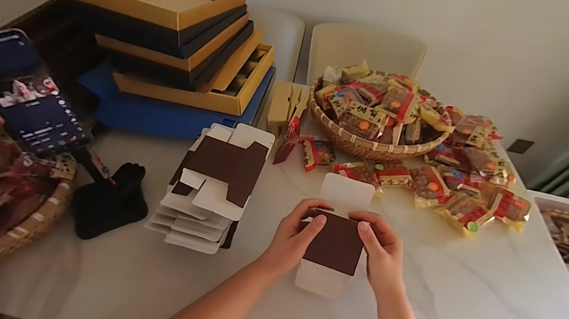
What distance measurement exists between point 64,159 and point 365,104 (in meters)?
0.636

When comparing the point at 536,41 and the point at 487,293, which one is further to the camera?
the point at 536,41

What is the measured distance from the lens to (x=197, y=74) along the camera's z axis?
1.964 feet

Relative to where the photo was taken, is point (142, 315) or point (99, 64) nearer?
point (142, 315)

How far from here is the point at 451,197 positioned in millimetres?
596

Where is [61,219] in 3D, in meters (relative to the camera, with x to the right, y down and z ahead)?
(-0.434, 0.116, 0.518)

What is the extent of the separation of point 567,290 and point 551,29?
130.1 cm

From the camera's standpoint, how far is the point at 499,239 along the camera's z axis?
55.2 cm

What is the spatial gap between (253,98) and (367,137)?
1.038 feet

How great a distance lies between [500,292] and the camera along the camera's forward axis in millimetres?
491

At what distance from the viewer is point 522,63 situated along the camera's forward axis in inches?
51.06

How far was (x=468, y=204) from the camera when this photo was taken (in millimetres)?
581

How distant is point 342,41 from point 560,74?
3.509ft

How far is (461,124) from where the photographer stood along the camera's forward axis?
2.327 ft

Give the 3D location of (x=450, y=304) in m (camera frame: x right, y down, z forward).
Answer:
(0.295, 0.258, 0.475)

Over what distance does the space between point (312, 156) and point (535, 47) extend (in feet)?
4.478

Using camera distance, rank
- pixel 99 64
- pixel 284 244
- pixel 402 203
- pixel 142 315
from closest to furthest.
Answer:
pixel 284 244 < pixel 142 315 < pixel 402 203 < pixel 99 64

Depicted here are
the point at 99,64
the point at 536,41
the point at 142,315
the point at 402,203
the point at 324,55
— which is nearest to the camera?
the point at 142,315

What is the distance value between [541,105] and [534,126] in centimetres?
10.2

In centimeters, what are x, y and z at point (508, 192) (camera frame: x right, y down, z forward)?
(50.8, 7.5, 60.8)

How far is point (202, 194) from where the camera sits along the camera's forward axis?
1.513 feet

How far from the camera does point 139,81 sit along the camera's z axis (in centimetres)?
67.9

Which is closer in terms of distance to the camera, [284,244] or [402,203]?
[284,244]
